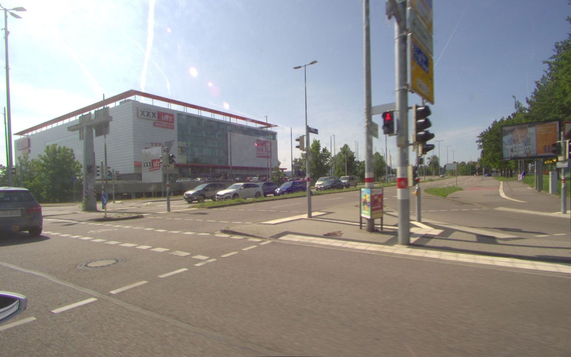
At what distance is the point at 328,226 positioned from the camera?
9.59m

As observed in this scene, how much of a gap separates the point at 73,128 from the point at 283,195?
16638mm

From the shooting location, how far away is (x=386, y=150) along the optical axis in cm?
4764

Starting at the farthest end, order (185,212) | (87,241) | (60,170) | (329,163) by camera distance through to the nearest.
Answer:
(329,163)
(60,170)
(185,212)
(87,241)

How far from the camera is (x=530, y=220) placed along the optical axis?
447 inches

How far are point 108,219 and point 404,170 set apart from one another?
12826 millimetres

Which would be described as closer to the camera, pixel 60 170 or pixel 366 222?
pixel 366 222

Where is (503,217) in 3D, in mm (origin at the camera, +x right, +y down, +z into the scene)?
(9097, 1361, 12181)

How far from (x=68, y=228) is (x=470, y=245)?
515 inches

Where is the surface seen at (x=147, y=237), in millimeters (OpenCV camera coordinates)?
(-4005, 1488, 8471)

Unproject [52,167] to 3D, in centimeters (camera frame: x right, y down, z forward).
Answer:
(-3161, -216, 3953)

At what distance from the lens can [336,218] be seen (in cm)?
1159

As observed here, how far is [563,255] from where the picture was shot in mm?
5841

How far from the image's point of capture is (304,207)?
16.4 metres

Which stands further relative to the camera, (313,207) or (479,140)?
(479,140)

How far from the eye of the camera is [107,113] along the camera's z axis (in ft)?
64.8

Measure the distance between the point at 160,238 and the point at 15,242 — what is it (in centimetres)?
393

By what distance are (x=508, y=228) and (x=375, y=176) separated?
194 inches

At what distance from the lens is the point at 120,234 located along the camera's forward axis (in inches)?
356

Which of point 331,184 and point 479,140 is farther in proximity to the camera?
point 479,140

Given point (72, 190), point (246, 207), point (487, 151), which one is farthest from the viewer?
point (487, 151)

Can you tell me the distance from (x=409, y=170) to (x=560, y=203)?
14751 mm

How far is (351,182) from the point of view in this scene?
47934 mm
